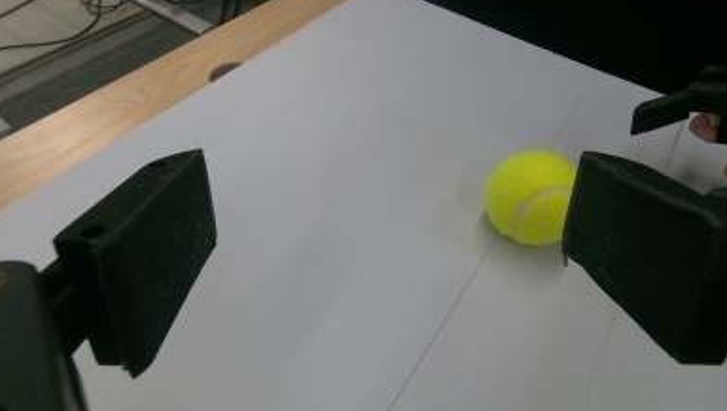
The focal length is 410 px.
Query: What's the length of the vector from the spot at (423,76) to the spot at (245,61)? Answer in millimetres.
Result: 200 mm
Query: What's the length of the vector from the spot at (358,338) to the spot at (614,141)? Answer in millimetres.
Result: 312 mm
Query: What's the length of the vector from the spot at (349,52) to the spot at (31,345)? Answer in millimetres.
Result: 444 mm
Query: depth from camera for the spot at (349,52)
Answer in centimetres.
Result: 45.1 cm
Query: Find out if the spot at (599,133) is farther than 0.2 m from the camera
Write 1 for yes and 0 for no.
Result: 1
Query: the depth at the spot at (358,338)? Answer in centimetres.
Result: 25.4 cm
